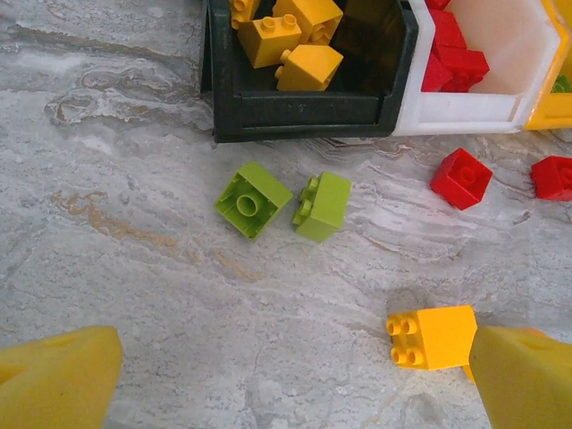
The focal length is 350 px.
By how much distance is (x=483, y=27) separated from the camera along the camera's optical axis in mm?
286

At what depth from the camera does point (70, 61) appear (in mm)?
220

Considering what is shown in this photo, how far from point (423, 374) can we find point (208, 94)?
230 millimetres

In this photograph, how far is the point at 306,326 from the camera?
0.20m

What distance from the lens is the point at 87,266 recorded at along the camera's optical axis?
0.18 metres

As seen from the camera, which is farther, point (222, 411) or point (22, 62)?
point (22, 62)

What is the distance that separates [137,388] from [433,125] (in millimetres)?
241

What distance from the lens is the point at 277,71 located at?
247mm

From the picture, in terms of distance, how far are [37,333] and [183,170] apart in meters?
0.11

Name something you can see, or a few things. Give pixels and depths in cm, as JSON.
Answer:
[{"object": "loose yellow-orange brick", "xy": [433, 336], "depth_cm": 19.2}, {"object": "black bin", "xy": [304, 107], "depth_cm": 20.9}, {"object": "white bin", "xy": [465, 107], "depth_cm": 24.9}]

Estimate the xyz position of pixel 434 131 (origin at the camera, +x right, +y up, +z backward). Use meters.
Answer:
(0.103, 0.059, -0.248)

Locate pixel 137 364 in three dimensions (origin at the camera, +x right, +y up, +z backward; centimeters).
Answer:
(-7.7, -7.5, -17.5)

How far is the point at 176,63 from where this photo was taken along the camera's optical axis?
0.793ft

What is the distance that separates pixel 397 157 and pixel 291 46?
0.11 meters

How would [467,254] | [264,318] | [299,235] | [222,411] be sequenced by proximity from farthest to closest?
[467,254], [299,235], [264,318], [222,411]

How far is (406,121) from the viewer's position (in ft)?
0.76

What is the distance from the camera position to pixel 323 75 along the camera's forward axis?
229 millimetres

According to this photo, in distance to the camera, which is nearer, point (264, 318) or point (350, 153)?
point (264, 318)
